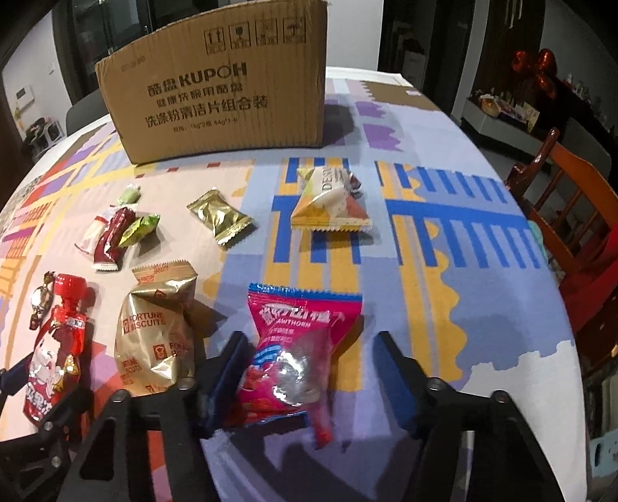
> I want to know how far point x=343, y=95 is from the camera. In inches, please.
About 13.4in
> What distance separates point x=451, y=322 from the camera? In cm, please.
About 12.6cm
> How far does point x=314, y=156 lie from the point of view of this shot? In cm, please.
About 22.3cm
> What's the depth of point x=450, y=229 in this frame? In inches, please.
About 6.6in
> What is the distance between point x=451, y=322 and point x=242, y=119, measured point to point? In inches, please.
About 9.1in
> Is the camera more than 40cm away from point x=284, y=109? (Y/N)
N
